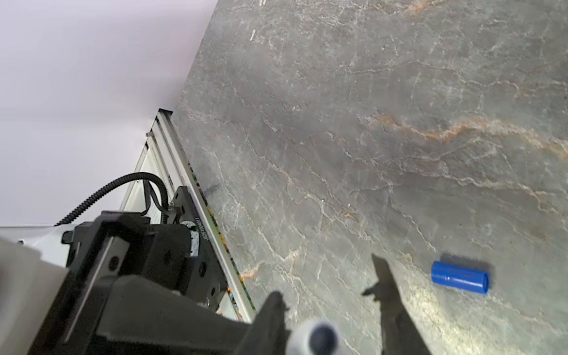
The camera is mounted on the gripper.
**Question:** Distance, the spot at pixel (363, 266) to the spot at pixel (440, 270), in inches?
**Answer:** I get 2.9 inches.

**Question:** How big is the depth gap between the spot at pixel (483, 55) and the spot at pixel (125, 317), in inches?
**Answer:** That's about 2.8 inches.

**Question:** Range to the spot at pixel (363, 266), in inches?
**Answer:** The depth is 11.2 inches.

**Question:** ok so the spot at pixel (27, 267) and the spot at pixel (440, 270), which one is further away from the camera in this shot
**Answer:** I'd go with the spot at pixel (440, 270).

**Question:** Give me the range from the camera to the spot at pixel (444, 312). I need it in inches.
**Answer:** The depth is 9.0 inches.

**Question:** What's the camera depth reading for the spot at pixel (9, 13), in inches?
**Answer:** It's about 20.5 inches away.

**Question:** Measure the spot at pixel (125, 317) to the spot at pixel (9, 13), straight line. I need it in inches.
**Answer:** Close to 23.0 inches.

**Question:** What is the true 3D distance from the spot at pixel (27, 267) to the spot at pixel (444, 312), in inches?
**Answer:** Approximately 9.0 inches.

